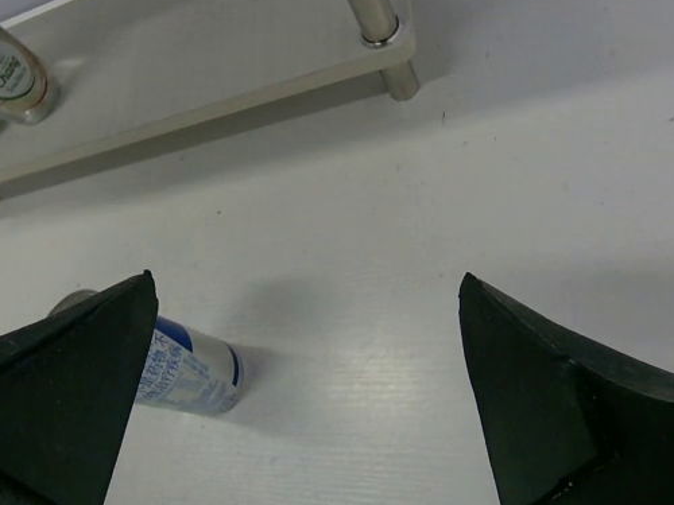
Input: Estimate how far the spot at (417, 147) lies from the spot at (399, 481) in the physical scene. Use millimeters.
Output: 226
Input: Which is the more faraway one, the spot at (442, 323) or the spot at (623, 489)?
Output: spot at (442, 323)
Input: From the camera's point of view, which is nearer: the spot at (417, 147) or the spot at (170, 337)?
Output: spot at (170, 337)
